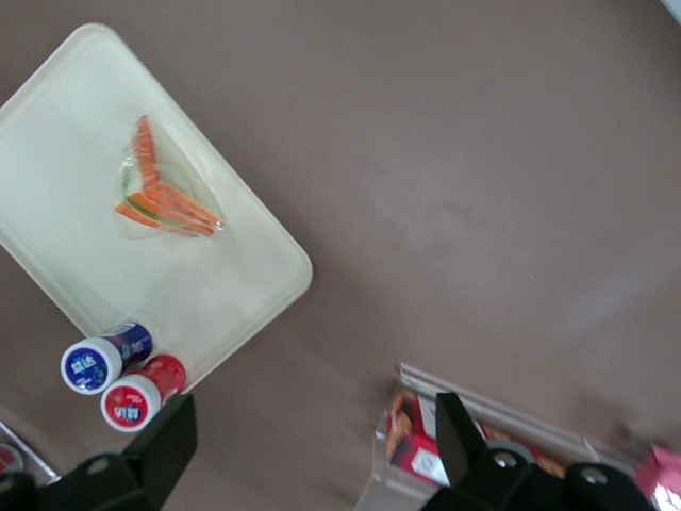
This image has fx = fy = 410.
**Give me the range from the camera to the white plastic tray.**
464 millimeters.

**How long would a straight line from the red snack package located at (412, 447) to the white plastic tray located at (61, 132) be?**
506 millimeters.

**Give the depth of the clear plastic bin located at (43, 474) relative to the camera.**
511 millimeters.

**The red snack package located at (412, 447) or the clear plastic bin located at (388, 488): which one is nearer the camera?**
The red snack package.

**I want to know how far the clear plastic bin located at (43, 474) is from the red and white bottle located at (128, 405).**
232 millimeters.

